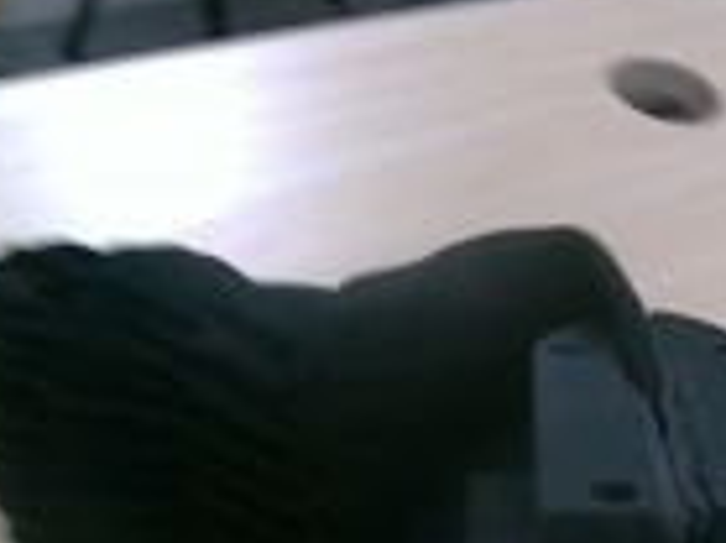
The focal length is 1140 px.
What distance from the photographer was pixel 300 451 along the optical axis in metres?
0.119

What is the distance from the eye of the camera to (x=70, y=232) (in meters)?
0.371

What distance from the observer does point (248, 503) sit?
4.77 inches

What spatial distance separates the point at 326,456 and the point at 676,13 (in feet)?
1.535

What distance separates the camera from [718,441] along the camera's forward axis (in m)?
0.084

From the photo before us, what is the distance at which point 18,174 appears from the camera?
1.278 ft

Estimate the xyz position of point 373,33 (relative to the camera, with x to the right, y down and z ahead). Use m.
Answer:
(0.006, -0.099, 0.485)

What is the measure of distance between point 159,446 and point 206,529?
10 mm

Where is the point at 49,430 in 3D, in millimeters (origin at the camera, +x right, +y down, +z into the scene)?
(-34, 18, 129)

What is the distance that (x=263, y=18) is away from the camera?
5.310ft

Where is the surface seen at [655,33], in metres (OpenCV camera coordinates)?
(0.136, -0.110, 0.518)

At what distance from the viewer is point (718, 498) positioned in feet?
0.251

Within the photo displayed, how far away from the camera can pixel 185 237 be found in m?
0.374

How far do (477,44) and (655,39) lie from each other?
0.288 feet

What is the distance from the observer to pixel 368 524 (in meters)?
0.118
